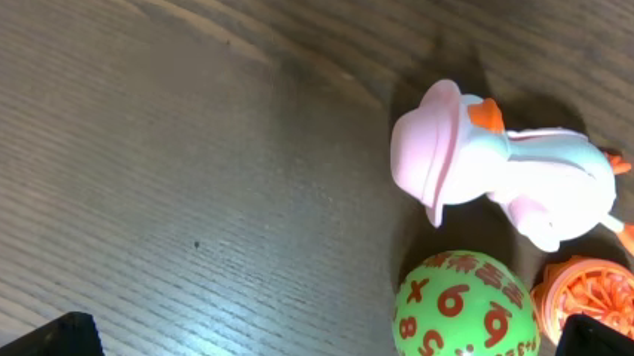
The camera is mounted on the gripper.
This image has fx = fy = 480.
**Question:** Depth of the point at (x=113, y=51) from the viewer? Reply in plain English.
**Answer:** In camera coordinates, the point at (x=113, y=51) has a depth of 25.8 centimeters.

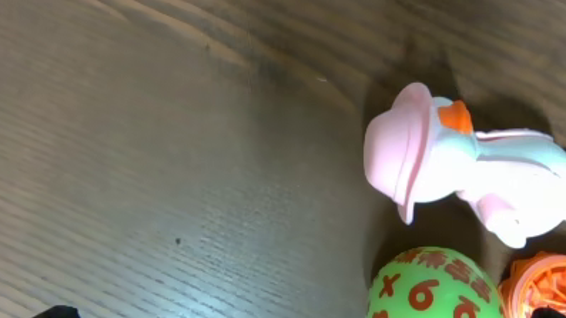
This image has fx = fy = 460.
**Question:** Depth of the point at (x=501, y=160) from the viewer? Reply in plain English.
**Answer:** In camera coordinates, the point at (x=501, y=160) has a depth of 21.4 centimeters.

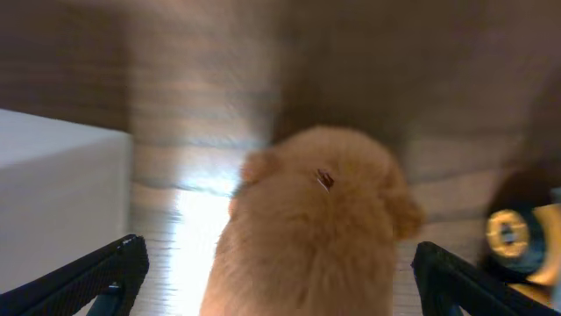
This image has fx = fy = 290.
**Question:** Depth of the point at (x=521, y=180) from the viewer? Reply in plain English.
**Answer:** In camera coordinates, the point at (x=521, y=180) has a depth of 14.4 centimeters.

